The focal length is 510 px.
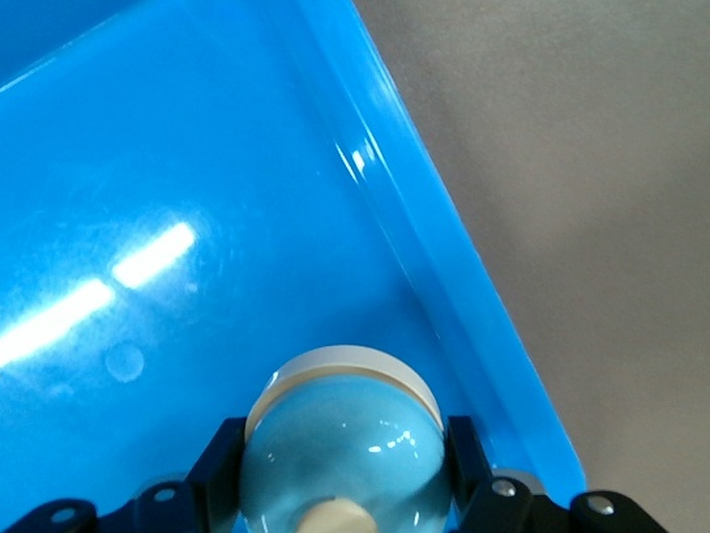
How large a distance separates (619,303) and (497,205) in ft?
0.196

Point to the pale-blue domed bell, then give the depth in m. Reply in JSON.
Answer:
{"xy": [345, 463], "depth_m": 0.121}

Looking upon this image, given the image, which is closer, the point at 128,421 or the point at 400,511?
the point at 400,511

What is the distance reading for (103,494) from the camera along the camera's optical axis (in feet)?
0.694

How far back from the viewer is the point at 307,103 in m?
0.178

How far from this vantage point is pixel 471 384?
0.186 m

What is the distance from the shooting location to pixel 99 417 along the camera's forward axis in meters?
0.205

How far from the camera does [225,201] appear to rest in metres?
0.186

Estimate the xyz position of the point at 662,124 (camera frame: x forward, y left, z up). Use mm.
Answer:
(173, -110, 51)

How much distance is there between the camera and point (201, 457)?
5.26 inches

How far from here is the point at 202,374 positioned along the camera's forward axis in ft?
0.654

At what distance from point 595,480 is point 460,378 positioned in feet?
0.237

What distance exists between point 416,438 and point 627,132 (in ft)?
0.430

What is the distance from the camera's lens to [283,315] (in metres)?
0.193

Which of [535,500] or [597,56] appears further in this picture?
[597,56]

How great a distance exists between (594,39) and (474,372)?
123 millimetres

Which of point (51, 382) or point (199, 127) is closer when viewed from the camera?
point (199, 127)

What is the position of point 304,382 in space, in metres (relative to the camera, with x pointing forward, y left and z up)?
(0.139, 0.014, -0.031)
